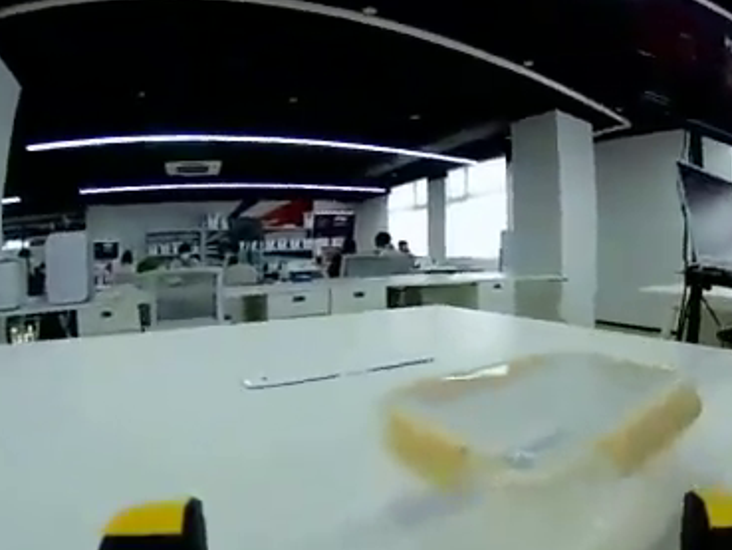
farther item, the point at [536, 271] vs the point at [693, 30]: point at [536, 271]
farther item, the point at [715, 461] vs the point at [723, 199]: point at [723, 199]
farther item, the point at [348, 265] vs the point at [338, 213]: point at [338, 213]
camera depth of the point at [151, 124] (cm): 441
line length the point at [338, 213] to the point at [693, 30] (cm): 578
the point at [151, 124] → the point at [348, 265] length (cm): 303
